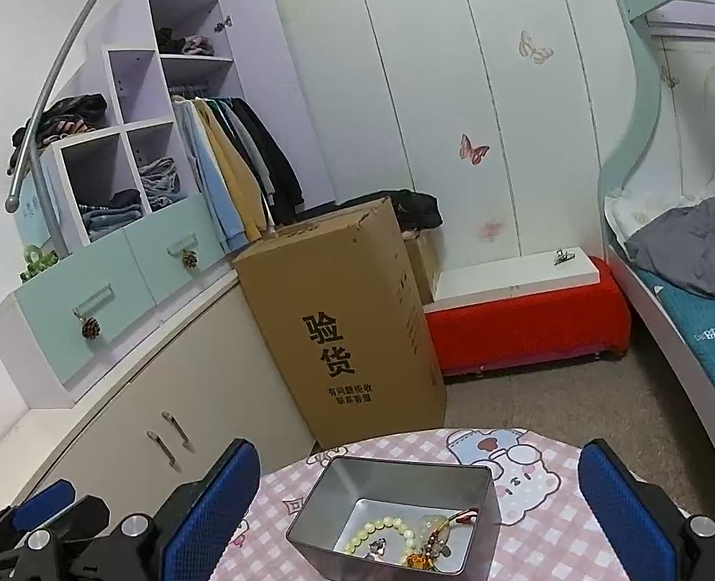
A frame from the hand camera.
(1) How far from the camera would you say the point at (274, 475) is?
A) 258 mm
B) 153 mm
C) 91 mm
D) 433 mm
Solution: D)
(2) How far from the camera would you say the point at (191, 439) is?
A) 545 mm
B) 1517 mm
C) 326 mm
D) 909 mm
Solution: D)
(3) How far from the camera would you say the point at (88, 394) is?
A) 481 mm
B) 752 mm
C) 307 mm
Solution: B)
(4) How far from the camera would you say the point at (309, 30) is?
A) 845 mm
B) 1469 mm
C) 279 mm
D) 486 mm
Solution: B)
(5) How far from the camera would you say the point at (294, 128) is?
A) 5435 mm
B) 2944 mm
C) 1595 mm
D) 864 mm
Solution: C)
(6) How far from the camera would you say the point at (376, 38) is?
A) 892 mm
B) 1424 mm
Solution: B)
